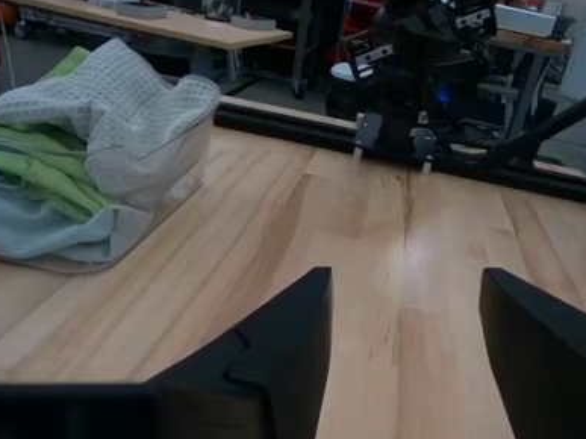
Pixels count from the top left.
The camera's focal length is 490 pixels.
Q: What's the as-the-crow-flies distance from the spot at pixel (164, 261) to the spot at pixel (461, 236) (inches)? Roughly is fine.
A: Approximately 13 in.
Q: Could you estimate how far the spot at pixel (196, 79) is from the camera (inches)? Roughly is fine.
A: 21 in or so.
Q: At what distance from the camera does the spot at pixel (461, 236) appear (inches)? Roughly is fine.
A: The depth is 22 in.
Q: please estimate depth for the spot at pixel (329, 49)
Use inches. Roughly is fine.
A: Close to 173 in.
Q: the depth at the spot at pixel (196, 239) (inches)? Roughly is fine.
A: About 19 in from the camera.
Q: Which is further into the scene, the spot at pixel (345, 161) or the spot at pixel (314, 394)?
A: The spot at pixel (345, 161) is the more distant one.
